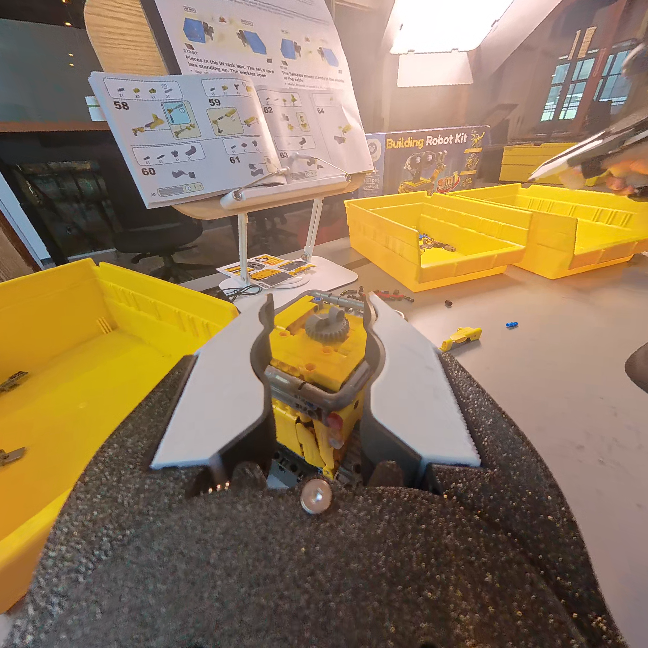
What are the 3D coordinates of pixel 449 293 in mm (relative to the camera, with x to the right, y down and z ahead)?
(203, -50, 439)

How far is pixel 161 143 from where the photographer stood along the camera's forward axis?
29.9 centimetres

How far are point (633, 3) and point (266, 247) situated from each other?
6582mm

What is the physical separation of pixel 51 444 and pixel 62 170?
141.44 inches

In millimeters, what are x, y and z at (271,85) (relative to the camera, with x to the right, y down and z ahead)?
(-72, -328, 374)

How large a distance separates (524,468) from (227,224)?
136.06 inches

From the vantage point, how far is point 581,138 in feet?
4.76

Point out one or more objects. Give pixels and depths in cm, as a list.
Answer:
- white stand (312, 277): 51.2 cm
- large yellow bin (87, 350): 35.6 cm
- yellow brick model (315, 354): 15.2 cm
- small blue pin (512, 324): 35.3 cm
- open instruction booklet (210, 140): 32.0 cm
- grey gear (326, 327): 17.2 cm

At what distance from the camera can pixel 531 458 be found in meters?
0.06

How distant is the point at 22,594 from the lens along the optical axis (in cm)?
15.7

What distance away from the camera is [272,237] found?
2551 millimetres

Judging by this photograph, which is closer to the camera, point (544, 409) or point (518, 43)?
point (544, 409)

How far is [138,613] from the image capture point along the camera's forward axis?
3.9 centimetres

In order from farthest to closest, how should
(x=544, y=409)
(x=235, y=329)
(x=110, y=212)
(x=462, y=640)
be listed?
(x=110, y=212) → (x=544, y=409) → (x=235, y=329) → (x=462, y=640)

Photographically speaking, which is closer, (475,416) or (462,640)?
(462,640)

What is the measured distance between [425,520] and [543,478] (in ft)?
0.10

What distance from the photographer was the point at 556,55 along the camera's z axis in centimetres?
314.6

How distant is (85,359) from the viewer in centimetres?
34.2
